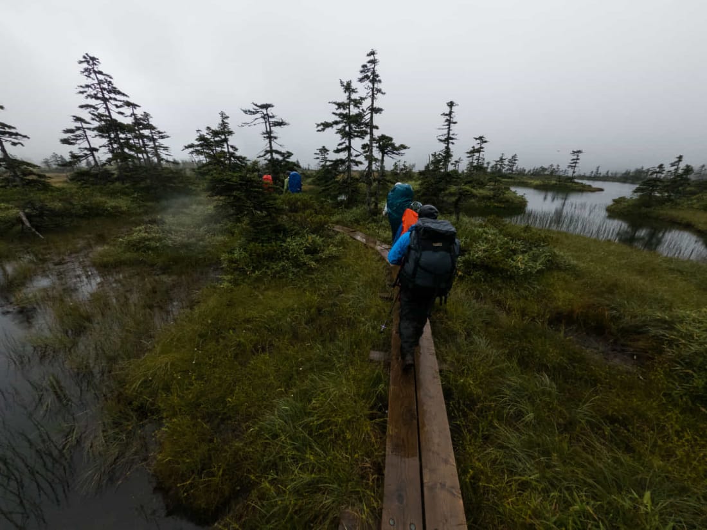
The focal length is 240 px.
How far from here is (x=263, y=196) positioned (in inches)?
307

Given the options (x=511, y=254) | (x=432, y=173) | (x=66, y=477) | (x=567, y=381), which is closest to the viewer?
(x=66, y=477)

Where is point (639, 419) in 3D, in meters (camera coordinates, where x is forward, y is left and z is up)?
(3.00, -3.64, -1.96)

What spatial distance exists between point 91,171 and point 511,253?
32640 mm

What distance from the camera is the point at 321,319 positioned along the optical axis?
199 inches

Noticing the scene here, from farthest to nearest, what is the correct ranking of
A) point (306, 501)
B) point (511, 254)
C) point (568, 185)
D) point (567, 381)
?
point (568, 185)
point (511, 254)
point (567, 381)
point (306, 501)

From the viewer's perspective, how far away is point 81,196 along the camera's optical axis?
53.9ft

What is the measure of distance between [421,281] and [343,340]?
202cm

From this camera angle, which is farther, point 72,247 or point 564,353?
point 72,247

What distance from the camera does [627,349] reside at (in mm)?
4508

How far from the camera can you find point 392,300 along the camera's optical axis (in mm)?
5414

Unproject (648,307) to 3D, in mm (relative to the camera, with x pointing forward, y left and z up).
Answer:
(5242, -6569, -944)

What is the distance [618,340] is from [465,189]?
1134cm

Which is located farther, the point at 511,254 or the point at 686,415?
the point at 511,254

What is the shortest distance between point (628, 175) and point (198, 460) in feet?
403

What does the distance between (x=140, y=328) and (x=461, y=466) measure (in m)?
6.29

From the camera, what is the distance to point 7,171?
16422 millimetres

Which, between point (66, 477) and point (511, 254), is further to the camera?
point (511, 254)

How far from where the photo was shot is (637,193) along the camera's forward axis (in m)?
26.4

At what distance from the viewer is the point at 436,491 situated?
2072 mm

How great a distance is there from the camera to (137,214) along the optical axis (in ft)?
52.6

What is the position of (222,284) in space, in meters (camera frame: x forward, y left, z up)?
(6.51, 3.63, -0.53)

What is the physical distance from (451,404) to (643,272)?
10.4m
